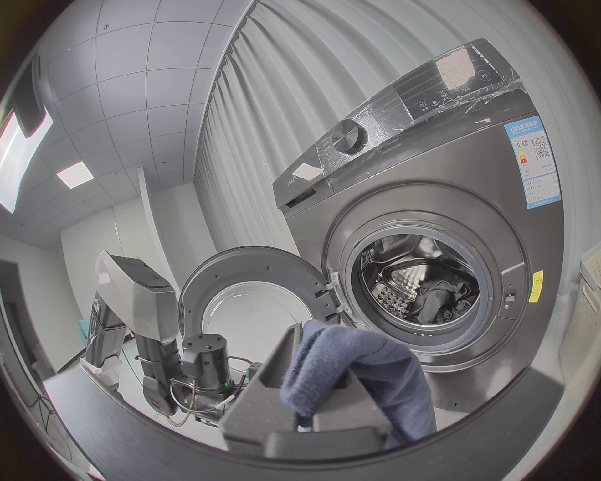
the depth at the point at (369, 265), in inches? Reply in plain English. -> The camera is 25.8 inches from the point at (369, 265).
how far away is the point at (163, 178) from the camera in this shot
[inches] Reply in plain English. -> Approximately 134.8 inches.
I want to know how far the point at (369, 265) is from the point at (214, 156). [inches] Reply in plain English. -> It comes to 112.7 inches.
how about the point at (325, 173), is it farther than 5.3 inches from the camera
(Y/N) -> Y
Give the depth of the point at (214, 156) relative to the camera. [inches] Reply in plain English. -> Around 92.5 inches.
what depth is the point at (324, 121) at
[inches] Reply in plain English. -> Close to 31.0 inches.
